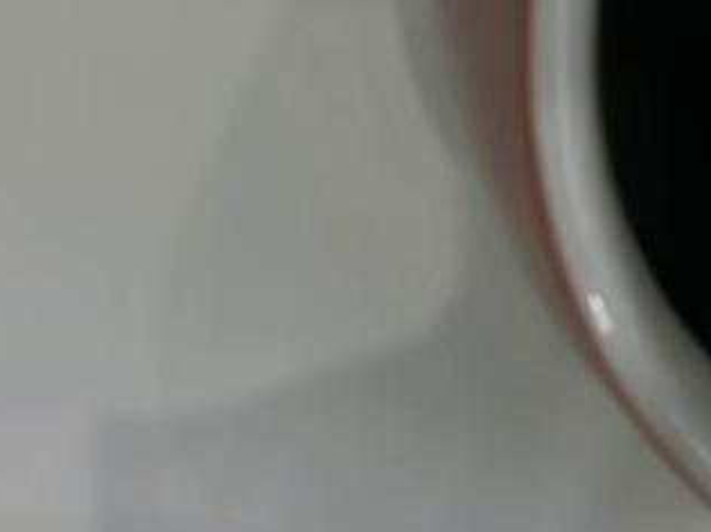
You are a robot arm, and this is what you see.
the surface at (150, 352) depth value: 19 centimeters
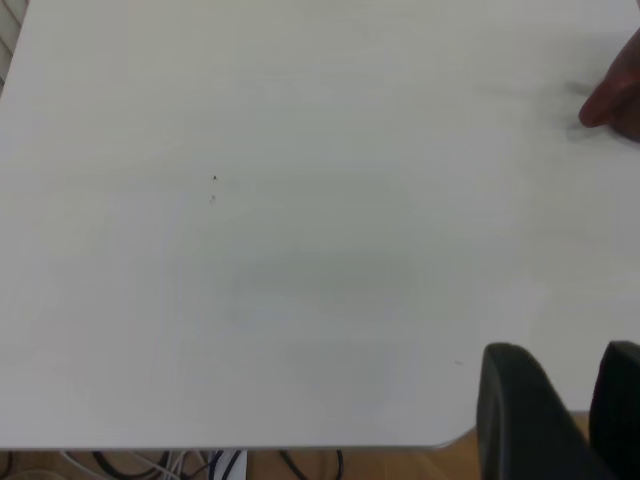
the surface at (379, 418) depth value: 46 centimeters
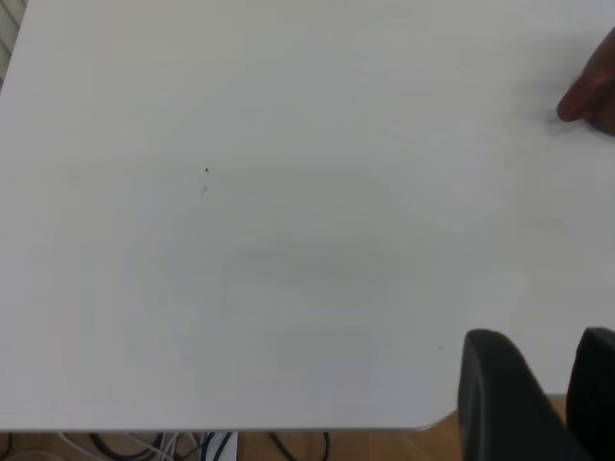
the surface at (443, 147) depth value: 56 centimeters
